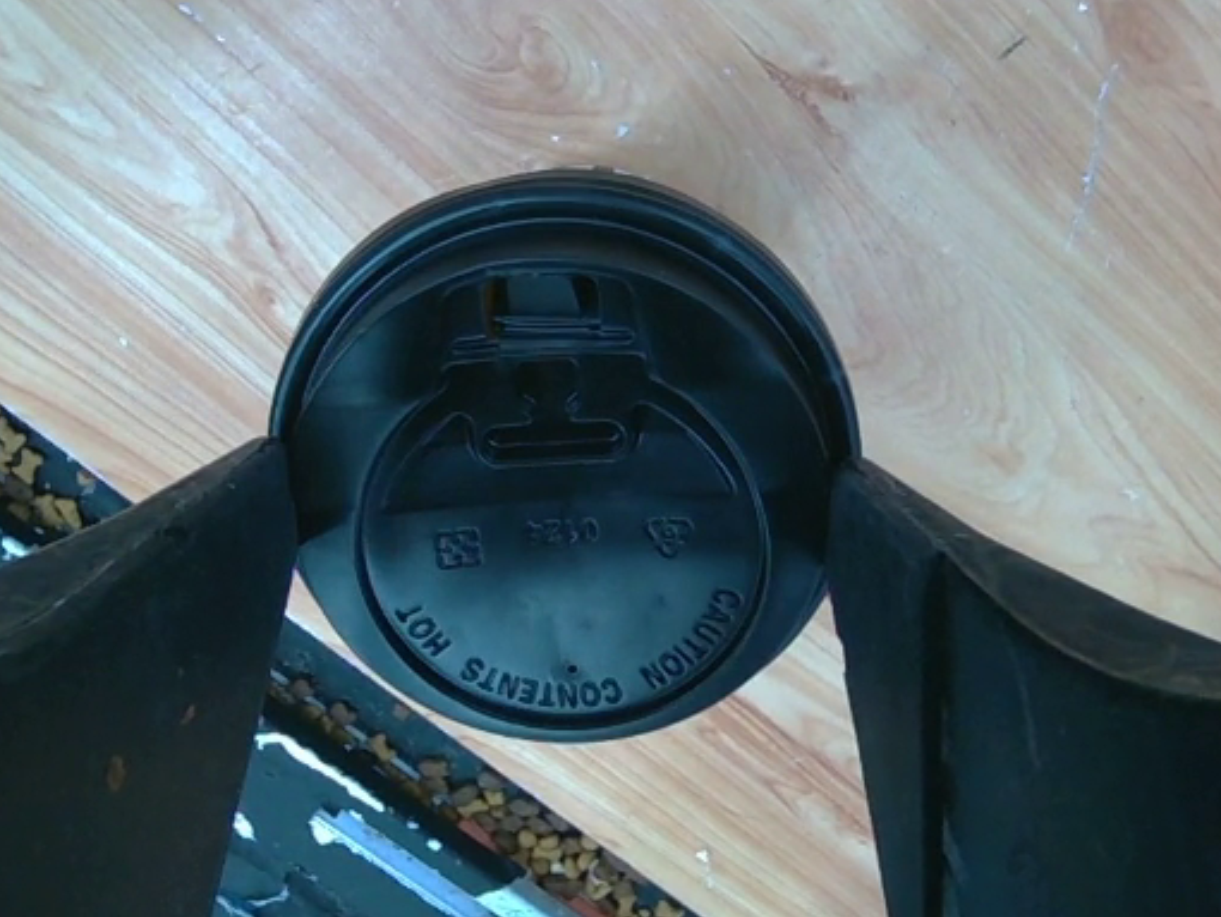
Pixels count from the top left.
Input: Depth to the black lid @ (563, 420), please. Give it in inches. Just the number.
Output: 5.5
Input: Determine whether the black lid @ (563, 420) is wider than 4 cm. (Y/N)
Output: Y.
